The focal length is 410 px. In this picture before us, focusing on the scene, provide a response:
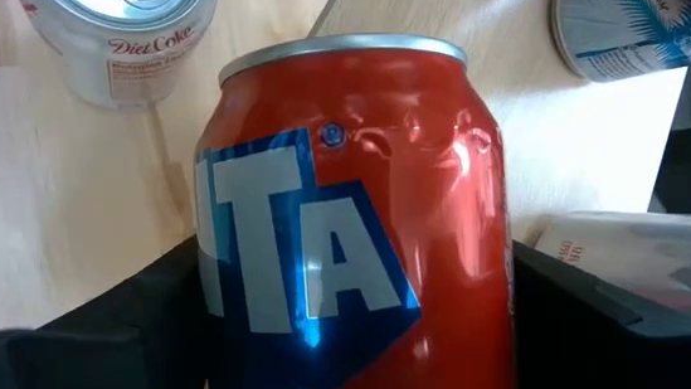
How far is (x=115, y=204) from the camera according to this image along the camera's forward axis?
0.222 meters

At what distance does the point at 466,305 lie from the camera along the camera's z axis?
0.071 m

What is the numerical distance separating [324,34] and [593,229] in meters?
0.118

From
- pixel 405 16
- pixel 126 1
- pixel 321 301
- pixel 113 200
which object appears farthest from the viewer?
pixel 113 200

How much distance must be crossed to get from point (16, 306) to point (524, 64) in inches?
10.55

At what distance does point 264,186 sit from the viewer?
0.068 metres

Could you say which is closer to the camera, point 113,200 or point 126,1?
point 126,1

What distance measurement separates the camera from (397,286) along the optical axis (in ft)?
0.220

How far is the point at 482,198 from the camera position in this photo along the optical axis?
0.245ft

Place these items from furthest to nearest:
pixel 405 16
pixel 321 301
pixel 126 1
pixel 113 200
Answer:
pixel 113 200 > pixel 405 16 > pixel 126 1 > pixel 321 301

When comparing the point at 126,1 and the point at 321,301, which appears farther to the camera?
the point at 126,1

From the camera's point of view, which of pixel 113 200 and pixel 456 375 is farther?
pixel 113 200

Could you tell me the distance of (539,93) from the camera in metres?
0.176

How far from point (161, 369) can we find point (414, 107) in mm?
61

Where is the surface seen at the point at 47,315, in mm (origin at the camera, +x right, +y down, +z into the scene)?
(-156, 64, 207)

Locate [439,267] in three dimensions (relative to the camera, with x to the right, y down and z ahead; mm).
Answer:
(16, 12, 69)

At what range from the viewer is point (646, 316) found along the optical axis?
66 mm

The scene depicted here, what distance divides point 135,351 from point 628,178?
232 mm

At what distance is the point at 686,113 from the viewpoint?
2.192 metres

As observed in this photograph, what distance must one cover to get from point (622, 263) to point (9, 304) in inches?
10.59

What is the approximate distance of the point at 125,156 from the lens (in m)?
0.224

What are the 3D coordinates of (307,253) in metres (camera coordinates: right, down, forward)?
(-0.006, 0.010, 0.067)

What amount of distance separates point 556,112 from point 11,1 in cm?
27.3
